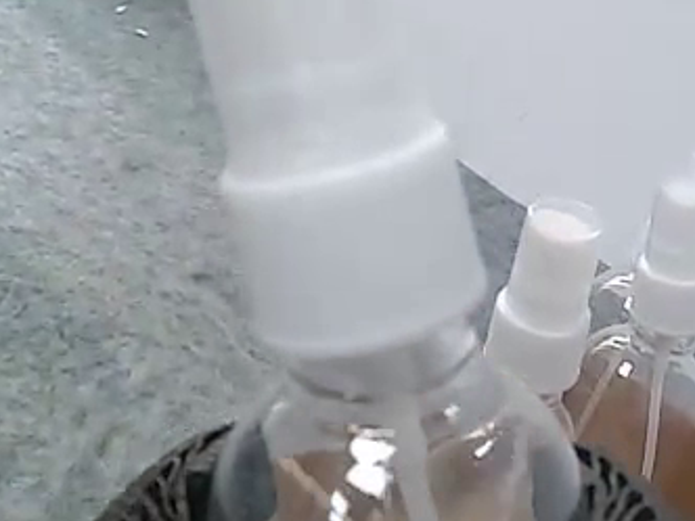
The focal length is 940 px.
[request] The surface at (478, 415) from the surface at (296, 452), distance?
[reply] Roughly 0.019 m in a straight line.
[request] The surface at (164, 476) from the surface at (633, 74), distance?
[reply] Roughly 0.526 m in a straight line.
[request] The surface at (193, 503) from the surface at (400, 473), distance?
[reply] Roughly 0.028 m in a straight line.
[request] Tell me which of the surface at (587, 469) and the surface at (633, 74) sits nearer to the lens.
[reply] That's the surface at (587, 469).
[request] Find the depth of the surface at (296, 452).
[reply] 0.099 m or so.
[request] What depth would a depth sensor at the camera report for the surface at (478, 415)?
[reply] Maybe 0.098 m.
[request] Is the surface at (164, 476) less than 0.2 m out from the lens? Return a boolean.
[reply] True
